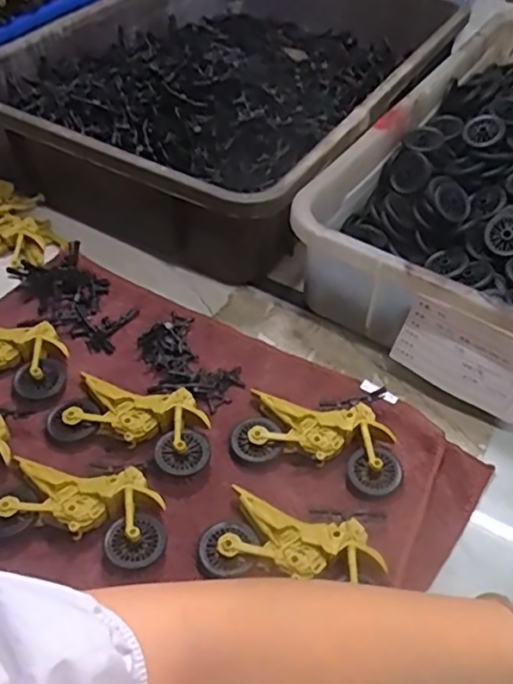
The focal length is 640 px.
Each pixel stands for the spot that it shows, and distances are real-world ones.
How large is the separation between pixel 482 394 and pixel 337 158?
22.3cm

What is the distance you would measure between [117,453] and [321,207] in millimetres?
250

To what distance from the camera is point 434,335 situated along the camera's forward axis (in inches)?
18.52

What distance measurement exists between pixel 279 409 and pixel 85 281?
20.9cm

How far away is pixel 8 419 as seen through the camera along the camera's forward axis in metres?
0.442

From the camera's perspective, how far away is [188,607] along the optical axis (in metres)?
0.252

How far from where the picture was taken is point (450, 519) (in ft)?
1.385

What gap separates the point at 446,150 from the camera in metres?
0.608

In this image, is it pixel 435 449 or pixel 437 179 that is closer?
pixel 435 449

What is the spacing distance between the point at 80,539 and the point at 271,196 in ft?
0.923

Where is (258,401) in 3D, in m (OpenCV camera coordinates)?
(0.002, 0.045, 0.473)

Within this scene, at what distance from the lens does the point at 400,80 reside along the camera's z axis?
2.089 feet

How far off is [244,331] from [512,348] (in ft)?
0.697

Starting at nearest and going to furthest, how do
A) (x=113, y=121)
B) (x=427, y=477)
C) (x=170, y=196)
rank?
(x=427, y=477)
(x=170, y=196)
(x=113, y=121)

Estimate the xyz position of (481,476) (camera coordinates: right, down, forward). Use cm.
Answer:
(15.7, 9.4, 44.2)

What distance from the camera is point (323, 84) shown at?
0.764 metres

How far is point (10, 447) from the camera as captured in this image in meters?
0.434

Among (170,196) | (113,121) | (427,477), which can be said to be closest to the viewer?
(427,477)

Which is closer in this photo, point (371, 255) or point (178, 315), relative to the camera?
point (371, 255)

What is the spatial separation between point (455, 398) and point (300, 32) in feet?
1.973

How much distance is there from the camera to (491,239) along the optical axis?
1.772 feet

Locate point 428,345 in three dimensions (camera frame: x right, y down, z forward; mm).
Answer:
(128, 2, 475)

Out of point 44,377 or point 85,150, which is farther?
point 85,150
